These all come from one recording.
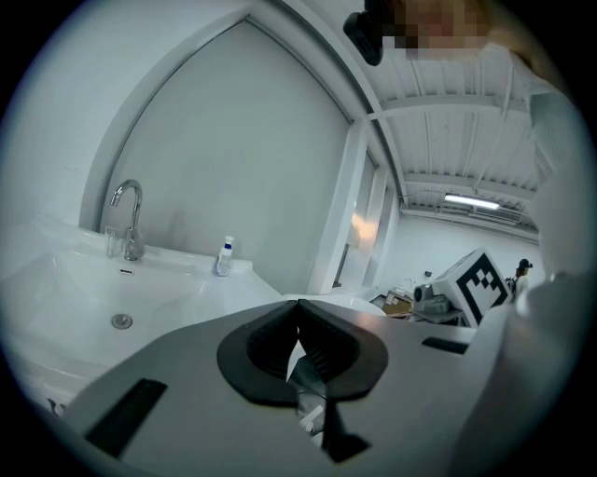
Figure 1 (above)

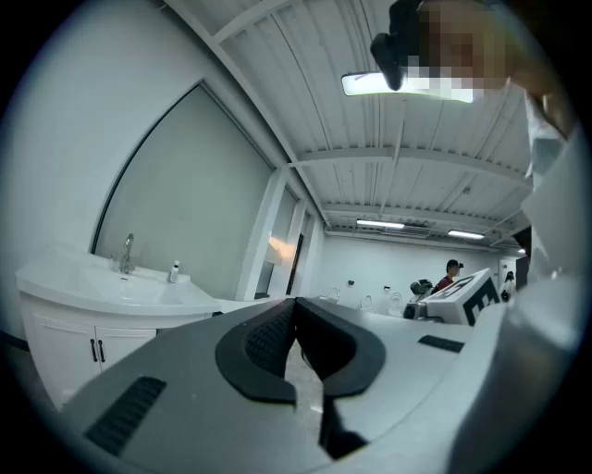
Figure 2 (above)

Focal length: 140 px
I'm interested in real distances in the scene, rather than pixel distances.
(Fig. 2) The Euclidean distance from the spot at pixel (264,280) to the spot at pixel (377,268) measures 3125 millimeters.
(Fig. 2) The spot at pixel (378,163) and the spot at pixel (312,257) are 2457 millimeters apart.
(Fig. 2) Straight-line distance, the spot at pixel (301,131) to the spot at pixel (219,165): 1141 millimeters.
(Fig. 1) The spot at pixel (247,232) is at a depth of 793 millimeters.
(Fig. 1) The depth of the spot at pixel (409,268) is 2774 millimeters.
